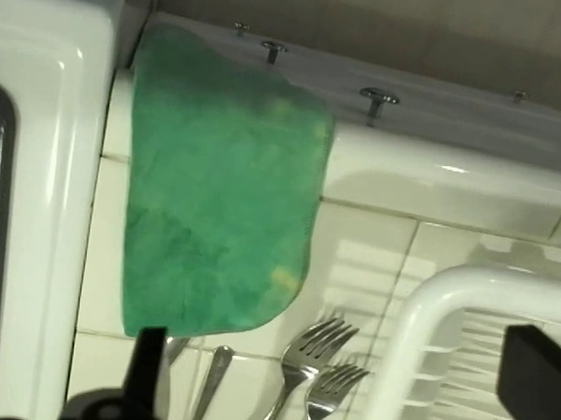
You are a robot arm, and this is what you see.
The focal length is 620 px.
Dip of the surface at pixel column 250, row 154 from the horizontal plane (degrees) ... 2
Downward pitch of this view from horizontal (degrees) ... 68
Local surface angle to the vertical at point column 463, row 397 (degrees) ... 84
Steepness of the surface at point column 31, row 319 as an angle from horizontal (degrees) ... 6
